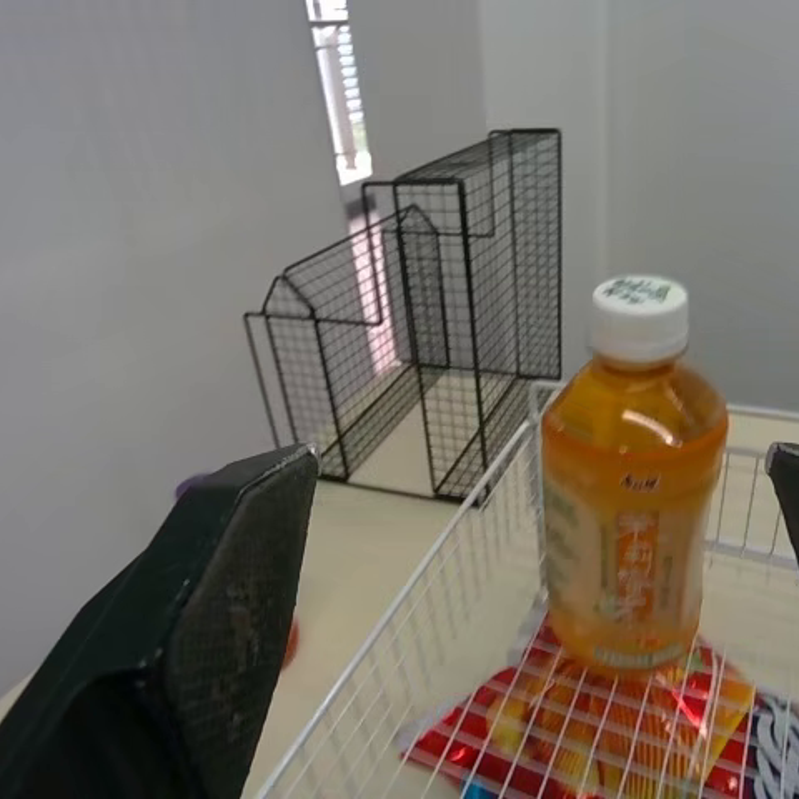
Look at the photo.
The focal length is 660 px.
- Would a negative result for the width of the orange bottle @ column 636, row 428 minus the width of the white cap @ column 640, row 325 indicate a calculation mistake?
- yes
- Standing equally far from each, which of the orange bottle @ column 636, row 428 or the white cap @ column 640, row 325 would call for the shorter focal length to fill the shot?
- the orange bottle
